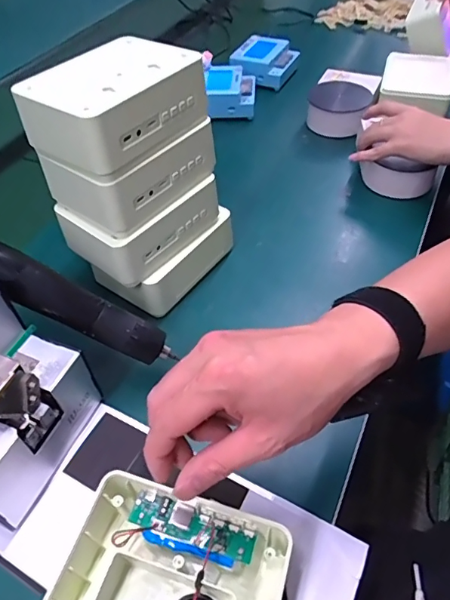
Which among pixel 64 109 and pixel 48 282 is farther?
pixel 48 282

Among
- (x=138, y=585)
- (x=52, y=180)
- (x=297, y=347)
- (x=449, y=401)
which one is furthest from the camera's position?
(x=449, y=401)

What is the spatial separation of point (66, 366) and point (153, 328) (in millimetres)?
83

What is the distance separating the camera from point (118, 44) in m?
0.439

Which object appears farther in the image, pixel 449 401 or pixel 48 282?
pixel 449 401

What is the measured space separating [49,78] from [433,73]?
650mm

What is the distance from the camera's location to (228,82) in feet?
2.499

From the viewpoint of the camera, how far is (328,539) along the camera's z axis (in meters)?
0.357

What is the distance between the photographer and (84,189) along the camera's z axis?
40.2 cm

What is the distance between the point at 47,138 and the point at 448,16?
0.806 m

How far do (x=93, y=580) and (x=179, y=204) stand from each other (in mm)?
322

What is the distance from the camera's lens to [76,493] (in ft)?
1.267

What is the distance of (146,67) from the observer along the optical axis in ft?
1.291

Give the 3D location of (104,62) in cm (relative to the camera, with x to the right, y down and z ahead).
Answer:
(-10.8, -21.4, 41.5)

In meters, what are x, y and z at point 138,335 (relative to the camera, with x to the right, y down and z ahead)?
(-0.076, 0.031, 0.410)

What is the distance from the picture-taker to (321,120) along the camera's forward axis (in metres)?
0.708

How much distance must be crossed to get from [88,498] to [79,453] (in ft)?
0.131

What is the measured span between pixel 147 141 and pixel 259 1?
115.7 centimetres

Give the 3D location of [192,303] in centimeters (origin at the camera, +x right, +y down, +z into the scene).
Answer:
(-3.7, 0.4, 52.4)

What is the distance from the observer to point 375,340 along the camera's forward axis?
0.922 ft

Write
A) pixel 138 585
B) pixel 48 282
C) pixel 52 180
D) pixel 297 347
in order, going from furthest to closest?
pixel 52 180
pixel 48 282
pixel 138 585
pixel 297 347

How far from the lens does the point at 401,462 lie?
1.146 meters
